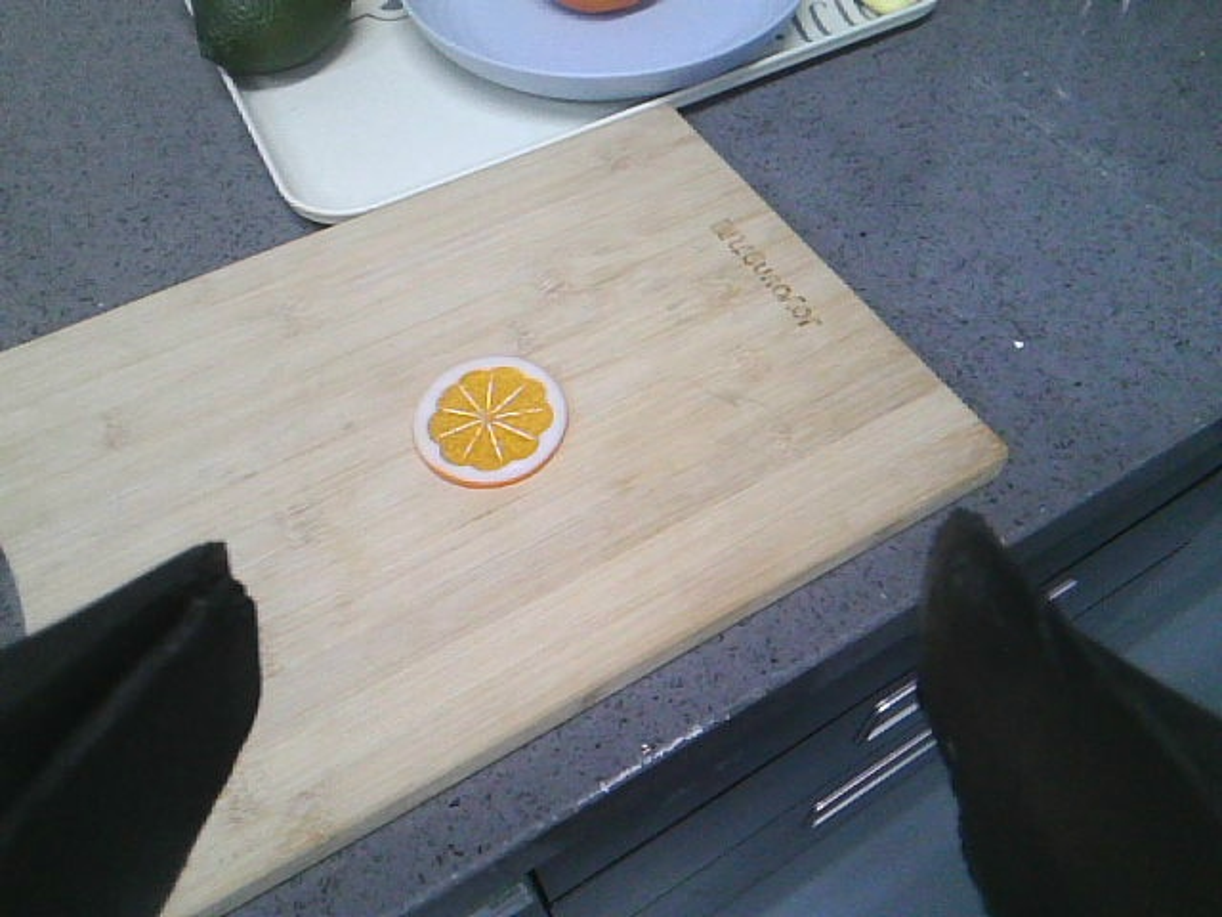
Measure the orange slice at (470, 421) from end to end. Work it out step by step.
Actual size ~ 5.6 cm
Opposite edges: (415, 421), (566, 421)
Apparent size = 566 - 415 = 151 px
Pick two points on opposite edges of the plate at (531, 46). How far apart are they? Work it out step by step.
Actual size ~ 16.6 cm
Opposite edges: (440, 50), (766, 50)
Apparent size = 766 - 440 = 326 px
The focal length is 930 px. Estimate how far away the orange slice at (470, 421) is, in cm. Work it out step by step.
Distance = focal length * actual size / apparent size = 930 * 5.6 / 151 = 34.5 cm
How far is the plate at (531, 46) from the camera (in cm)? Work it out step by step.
Distance = focal length * actual size / apparent size = 930 * 16.6 / 326 = 47.4 cm
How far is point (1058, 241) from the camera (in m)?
0.406
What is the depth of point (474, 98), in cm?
48.6
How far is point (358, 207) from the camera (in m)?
0.439
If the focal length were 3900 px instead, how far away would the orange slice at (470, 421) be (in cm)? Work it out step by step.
Distance = focal length * actual size / apparent size = 3900 * 5.6 / 151 = 144.6 cm
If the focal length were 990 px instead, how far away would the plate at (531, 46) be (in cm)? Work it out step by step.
Distance = focal length * actual size / apparent size = 990 * 16.6 / 326 = 50.4 cm
